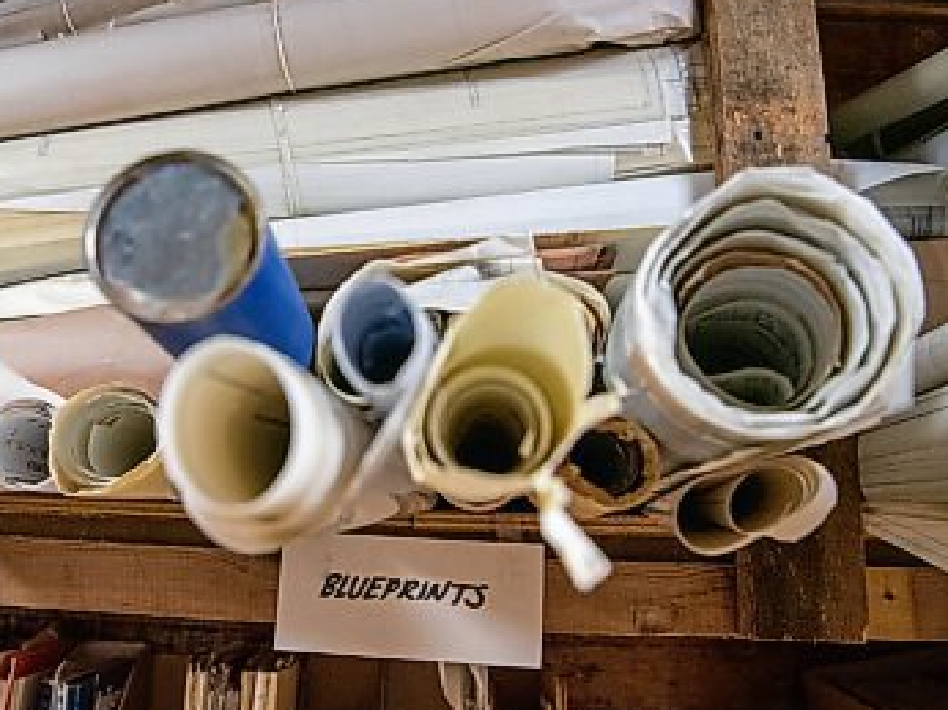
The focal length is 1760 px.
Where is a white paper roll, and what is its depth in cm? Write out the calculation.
Position in the image: (256, 445)
Edge pixels: (184, 352), (321, 527)
Size in the image = √((321 - 184)² + (527 - 352)²) = 222 px
Physical size ≈ 10.7 cm
Depth = focal length · physical size / size in the image = 1760 · 10.7 / 222 = 84.8 cm
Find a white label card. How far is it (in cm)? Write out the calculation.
Position in the image: (412, 598)
Edge pixels: (278, 593), (541, 607)
Size in the image = √((541 - 278)² + (607 - 593)²) = 263 px
Physical size ≈ 18.3 cm
Depth = focal length · physical size / size in the image = 1760 · 18.3 / 263 = 122.5 cm
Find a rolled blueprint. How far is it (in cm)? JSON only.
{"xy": [324, 37], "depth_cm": 130.9}
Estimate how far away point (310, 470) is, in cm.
82.6
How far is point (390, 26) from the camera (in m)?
1.30
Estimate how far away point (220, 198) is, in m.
0.88
